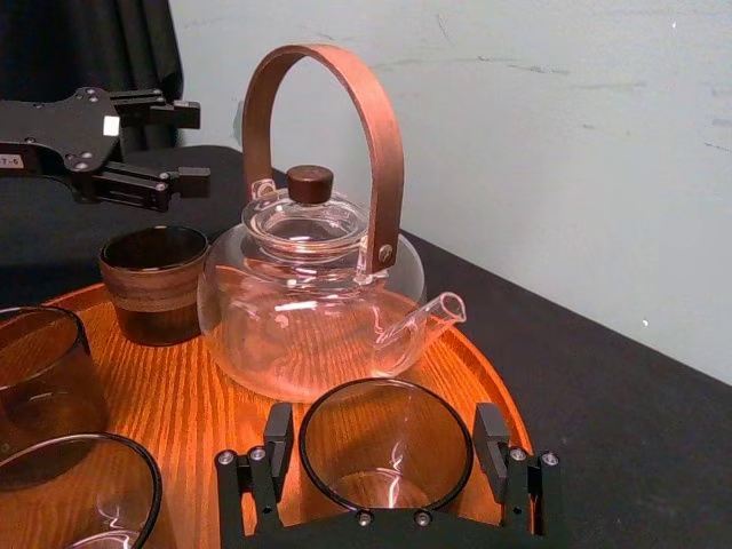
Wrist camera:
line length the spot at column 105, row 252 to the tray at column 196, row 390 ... 4 inches
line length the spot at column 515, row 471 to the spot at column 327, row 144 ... 20 inches
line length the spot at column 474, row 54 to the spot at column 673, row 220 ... 8 inches
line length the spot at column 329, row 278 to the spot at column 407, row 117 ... 11 inches
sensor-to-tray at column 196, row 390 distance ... 10 inches
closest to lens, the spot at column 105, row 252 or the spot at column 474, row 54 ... the spot at column 105, row 252
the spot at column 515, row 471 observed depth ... 6 inches
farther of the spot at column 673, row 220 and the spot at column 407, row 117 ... the spot at column 407, row 117
